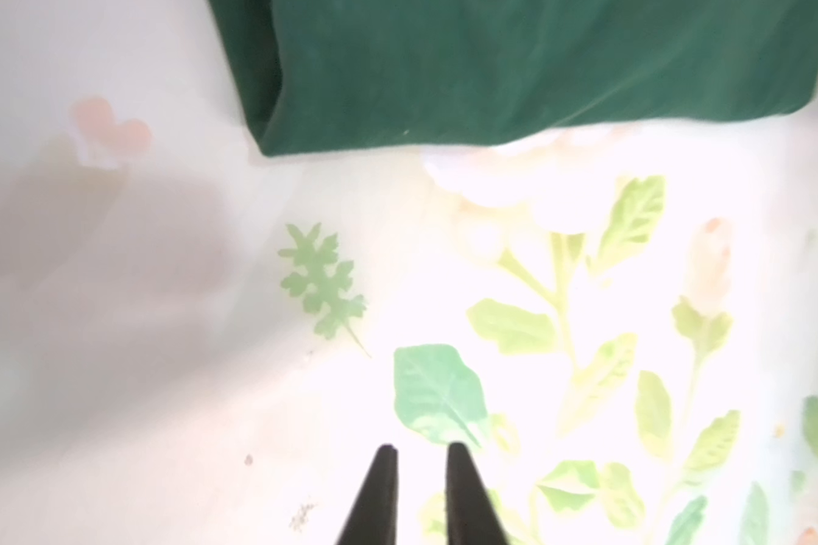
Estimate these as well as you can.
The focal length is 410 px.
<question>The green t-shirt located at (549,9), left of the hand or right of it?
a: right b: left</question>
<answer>a</answer>
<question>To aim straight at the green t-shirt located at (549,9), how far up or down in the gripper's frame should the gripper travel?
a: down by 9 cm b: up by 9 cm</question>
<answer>b</answer>
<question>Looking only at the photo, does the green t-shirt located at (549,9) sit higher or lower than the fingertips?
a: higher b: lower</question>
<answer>a</answer>
